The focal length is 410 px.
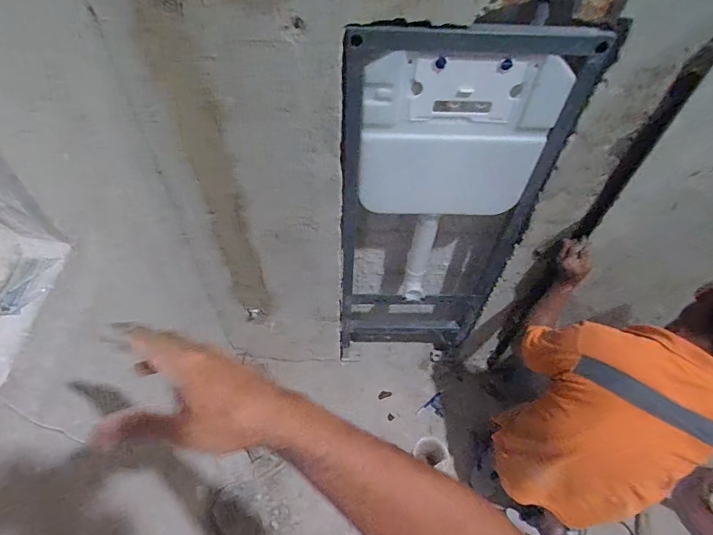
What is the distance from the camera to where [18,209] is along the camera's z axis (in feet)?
1.784

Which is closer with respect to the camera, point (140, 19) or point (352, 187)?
point (140, 19)

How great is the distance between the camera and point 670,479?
34.78 inches

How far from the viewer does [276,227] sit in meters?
0.988

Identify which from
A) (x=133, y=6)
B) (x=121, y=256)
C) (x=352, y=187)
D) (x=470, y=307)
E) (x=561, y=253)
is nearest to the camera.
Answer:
(x=133, y=6)

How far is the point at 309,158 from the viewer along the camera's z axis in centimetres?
83.3

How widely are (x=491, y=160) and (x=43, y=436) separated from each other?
987 millimetres

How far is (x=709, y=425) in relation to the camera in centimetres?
89.5

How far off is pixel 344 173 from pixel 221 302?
2.037 ft

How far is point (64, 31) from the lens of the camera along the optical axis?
1.848ft

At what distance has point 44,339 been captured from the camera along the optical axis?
538mm

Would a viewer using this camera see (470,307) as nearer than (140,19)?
No

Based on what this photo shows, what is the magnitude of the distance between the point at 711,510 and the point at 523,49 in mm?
1467

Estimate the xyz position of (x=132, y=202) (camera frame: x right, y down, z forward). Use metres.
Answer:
(-0.415, -0.121, 0.756)

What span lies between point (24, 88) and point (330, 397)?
1.193 meters

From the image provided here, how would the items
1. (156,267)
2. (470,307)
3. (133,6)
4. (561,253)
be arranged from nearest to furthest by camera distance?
(133,6), (156,267), (561,253), (470,307)

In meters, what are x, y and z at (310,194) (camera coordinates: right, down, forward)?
(-0.101, -0.161, 0.901)

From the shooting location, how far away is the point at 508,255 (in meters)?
1.150

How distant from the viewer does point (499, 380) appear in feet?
5.005

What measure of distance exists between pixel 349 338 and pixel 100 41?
113.0 centimetres

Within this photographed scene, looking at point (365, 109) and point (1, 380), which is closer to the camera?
point (1, 380)

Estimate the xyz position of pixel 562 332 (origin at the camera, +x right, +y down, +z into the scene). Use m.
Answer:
(0.470, 0.149, 0.932)

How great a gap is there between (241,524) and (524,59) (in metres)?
1.396
